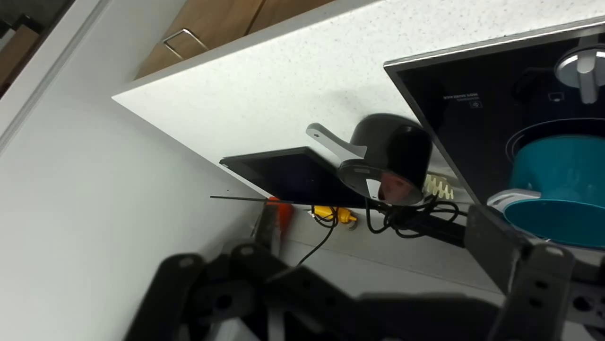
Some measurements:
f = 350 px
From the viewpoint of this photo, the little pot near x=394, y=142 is 434 millimeters away.
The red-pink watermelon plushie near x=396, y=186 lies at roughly 442 millimeters from the camera.
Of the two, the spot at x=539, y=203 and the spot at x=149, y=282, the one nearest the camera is the spot at x=539, y=203.
